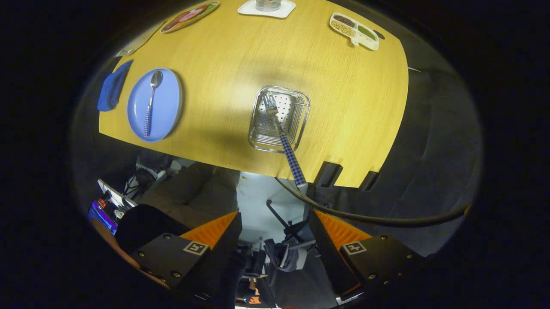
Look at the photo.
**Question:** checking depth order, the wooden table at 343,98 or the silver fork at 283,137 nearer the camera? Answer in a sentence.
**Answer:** In this photo, of the wooden table at 343,98 and the silver fork at 283,137, the one closer to the camera is the silver fork.

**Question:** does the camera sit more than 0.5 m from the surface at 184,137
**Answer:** no

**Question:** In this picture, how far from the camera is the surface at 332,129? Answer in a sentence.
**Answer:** The depth of the surface at 332,129 is 0.300 m.

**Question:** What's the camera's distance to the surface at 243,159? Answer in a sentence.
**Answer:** Measured from the camera, the surface at 243,159 is 0.320 m away.

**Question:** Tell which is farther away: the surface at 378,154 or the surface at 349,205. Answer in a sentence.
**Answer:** Of the surface at 378,154 and the surface at 349,205, the more distant from the viewpoint is the surface at 349,205.

